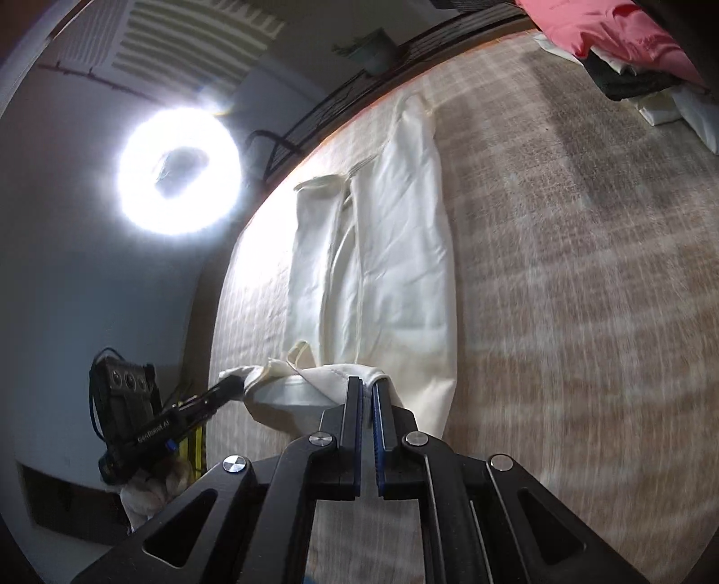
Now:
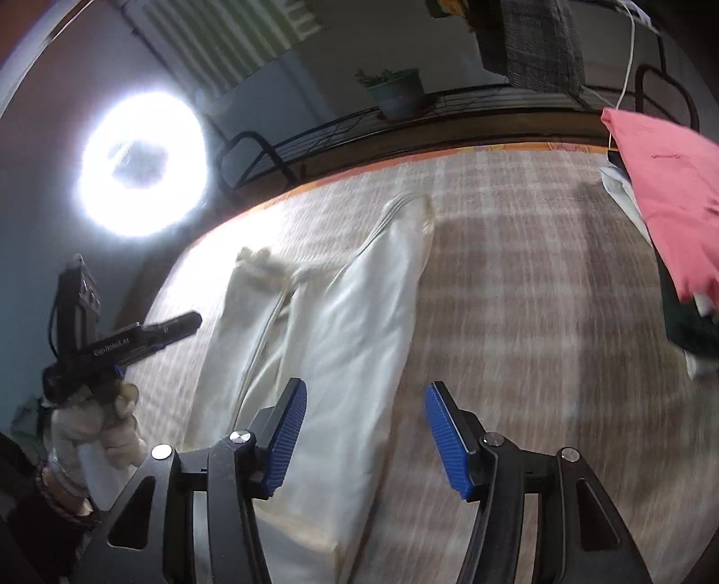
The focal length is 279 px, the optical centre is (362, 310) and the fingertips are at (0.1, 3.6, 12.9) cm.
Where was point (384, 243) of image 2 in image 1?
[402, 125]
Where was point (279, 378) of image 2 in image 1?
[357, 238]
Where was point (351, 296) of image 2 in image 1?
[391, 160]
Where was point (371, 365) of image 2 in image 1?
[419, 185]
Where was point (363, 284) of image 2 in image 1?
[397, 150]
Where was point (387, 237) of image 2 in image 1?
[402, 121]
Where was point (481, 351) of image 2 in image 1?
[488, 154]
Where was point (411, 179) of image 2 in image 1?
[408, 95]
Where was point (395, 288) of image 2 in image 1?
[418, 142]
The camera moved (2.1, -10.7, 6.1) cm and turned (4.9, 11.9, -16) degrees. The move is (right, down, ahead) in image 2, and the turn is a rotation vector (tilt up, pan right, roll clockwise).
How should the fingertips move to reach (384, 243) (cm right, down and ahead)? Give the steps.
Match in image 1: (402, 125)
Lens distortion: too large to triangulate
Depth ≈ 20.4 cm
Right of the camera = (x - centre x) · depth / focal length = (384 - 362) · 20.4 / 279 = 1.6 cm
Down from the camera = (y - centre y) · depth / focal length = (243 - 310) · 20.4 / 279 = -4.9 cm
Offset = (right, down, depth) - fingertips = (1.6, -4.9, 20.4) - (0.1, 3.6, 12.9) = (1.5, -8.5, 7.5) cm
Is that point where the fingertips would close? no
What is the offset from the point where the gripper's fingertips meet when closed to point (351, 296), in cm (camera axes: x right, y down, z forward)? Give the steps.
Match in image 1: (391, 160)
Lens distortion: too large to triangulate
Depth ≈ 20.3 cm
Right of the camera = (x - centre x) · depth / focal length = (351 - 362) · 20.3 / 279 = -0.8 cm
Down from the camera = (y - centre y) · depth / focal length = (296 - 310) · 20.3 / 279 = -1.0 cm
Offset = (right, down, depth) - fingertips = (-0.8, -1.0, 20.3) - (0.1, 3.6, 12.9) = (-0.9, -4.6, 7.4) cm
Is that point where the fingertips would close? no
